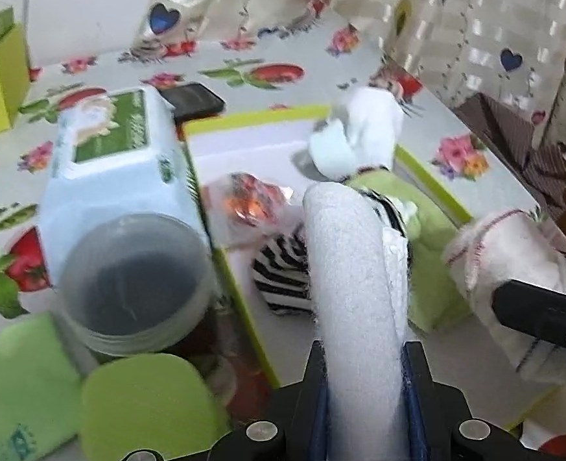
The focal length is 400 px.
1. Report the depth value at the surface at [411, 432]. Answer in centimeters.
Around 8.2 centimeters
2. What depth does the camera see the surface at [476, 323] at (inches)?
Around 8.2 inches
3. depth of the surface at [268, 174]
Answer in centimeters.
Around 31.0 centimeters
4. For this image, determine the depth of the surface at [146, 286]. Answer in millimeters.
Around 163 millimeters
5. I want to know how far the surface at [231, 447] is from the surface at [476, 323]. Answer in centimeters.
Around 18.5 centimeters
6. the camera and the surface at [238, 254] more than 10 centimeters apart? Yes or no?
Yes
